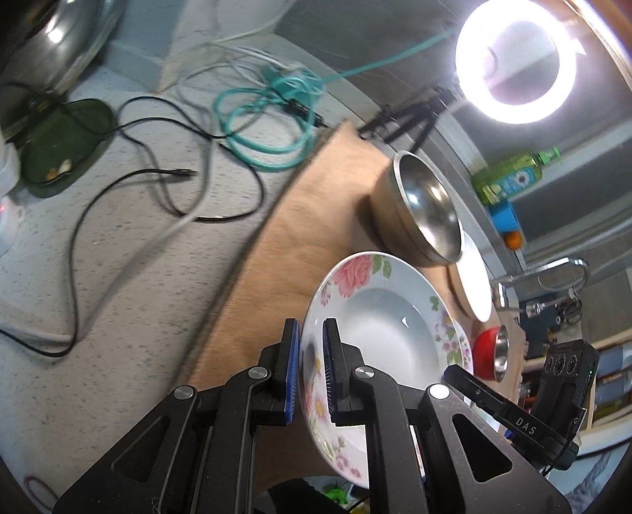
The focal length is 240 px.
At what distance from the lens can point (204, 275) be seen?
0.197 m

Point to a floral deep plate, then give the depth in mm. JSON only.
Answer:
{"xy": [387, 328], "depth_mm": 189}

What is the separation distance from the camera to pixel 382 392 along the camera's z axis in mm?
68

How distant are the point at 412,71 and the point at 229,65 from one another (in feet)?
1.118

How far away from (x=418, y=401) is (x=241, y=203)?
9.05 inches

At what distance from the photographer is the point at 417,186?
0.960ft

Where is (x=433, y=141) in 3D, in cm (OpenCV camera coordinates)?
(27.0, -27.0, 44.3)

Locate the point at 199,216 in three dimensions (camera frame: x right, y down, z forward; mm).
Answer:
(-106, -44, 210)

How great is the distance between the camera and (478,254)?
433 millimetres

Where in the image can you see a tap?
(540,268)

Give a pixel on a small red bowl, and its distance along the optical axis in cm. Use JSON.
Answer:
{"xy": [490, 351], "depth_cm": 31.3}

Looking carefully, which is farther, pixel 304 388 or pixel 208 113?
pixel 208 113

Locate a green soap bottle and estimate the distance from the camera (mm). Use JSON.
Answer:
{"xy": [509, 178], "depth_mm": 421}

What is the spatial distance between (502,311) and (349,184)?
58.8 cm

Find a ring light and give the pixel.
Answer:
(518, 63)

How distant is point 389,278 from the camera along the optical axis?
18.9 centimetres

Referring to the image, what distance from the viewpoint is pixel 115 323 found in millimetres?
142

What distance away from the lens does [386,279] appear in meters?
0.188

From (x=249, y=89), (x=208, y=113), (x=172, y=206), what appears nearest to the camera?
(x=172, y=206)

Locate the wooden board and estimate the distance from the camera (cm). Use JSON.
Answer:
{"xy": [300, 237], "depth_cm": 22.3}

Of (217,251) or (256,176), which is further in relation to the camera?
(256,176)

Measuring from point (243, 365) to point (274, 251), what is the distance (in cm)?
9.5

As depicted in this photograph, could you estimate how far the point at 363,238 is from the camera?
0.886 ft
